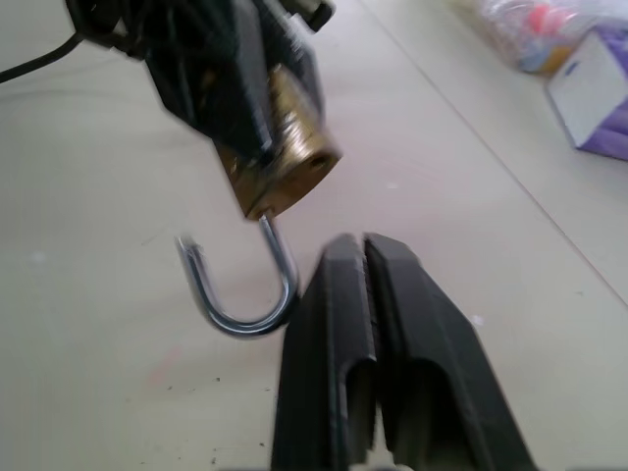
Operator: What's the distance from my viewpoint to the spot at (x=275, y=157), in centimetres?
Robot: 7.8
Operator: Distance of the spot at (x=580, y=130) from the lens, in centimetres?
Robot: 30.0
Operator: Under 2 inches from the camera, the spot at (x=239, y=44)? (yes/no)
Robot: no
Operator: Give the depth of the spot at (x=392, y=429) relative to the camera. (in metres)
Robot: 0.067
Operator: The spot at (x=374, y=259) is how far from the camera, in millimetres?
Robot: 78
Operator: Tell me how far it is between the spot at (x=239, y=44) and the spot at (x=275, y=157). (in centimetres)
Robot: 2.3
